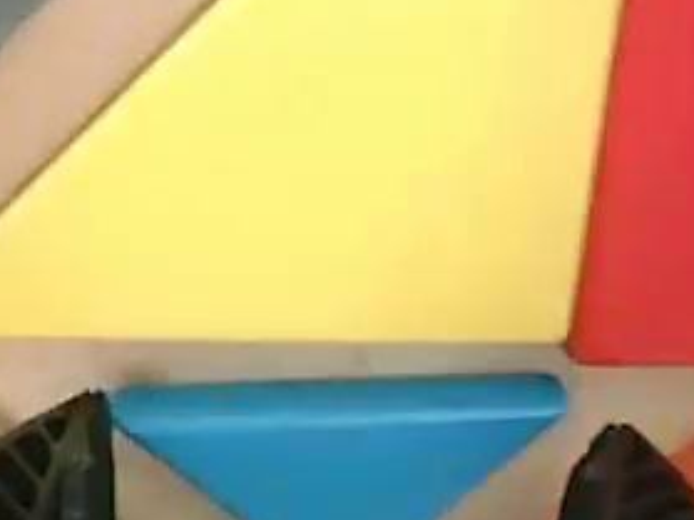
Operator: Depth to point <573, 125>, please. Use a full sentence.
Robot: The range from the camera to point <573, 125> is 115 millimeters.
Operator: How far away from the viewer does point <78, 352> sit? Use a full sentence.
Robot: The estimated depth of point <78, 352> from the camera is 125 millimeters.
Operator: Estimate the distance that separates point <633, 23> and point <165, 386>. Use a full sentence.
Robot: A straight line from point <633, 23> to point <165, 386> would be 62 millimeters long.
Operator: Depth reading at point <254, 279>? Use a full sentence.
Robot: Looking through the camera, point <254, 279> is about 116 millimeters away.
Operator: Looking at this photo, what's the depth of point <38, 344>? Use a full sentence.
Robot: Looking through the camera, point <38, 344> is about 124 millimeters away.
